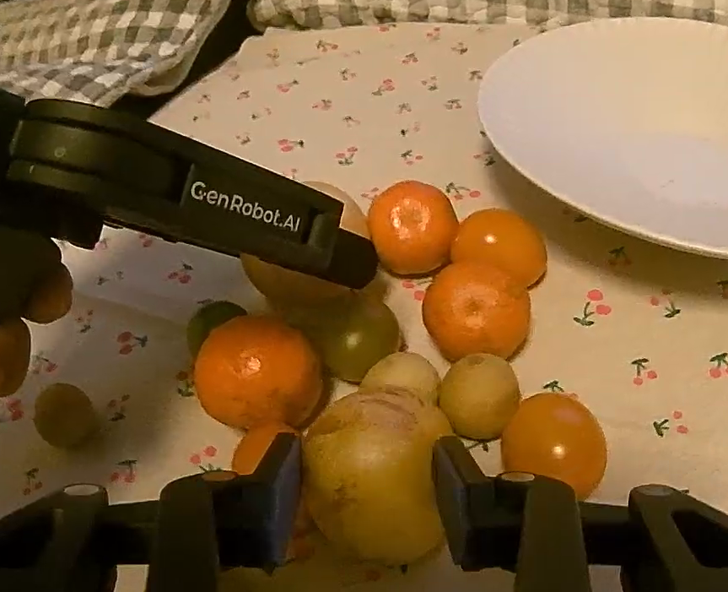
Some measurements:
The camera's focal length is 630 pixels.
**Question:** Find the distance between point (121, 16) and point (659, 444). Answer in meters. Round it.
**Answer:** They're about 0.49m apart.

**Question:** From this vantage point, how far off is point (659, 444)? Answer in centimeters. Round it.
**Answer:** Estimated at 19cm.

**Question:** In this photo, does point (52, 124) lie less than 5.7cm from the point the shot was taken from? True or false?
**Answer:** False.

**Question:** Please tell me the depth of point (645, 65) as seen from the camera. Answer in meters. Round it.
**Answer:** About 0.30m.

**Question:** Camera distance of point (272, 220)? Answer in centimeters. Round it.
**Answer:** Approximately 15cm.

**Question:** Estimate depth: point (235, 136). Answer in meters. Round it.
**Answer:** Maybe 0.37m.

